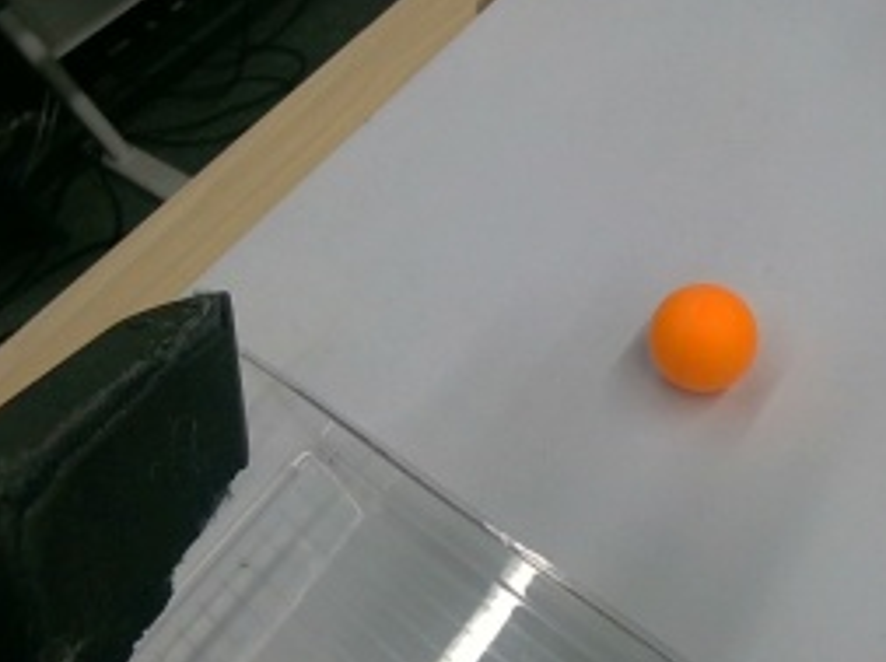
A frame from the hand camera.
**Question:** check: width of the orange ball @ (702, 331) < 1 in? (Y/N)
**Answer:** N.

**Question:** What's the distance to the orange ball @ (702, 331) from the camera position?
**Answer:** 10.9 in.

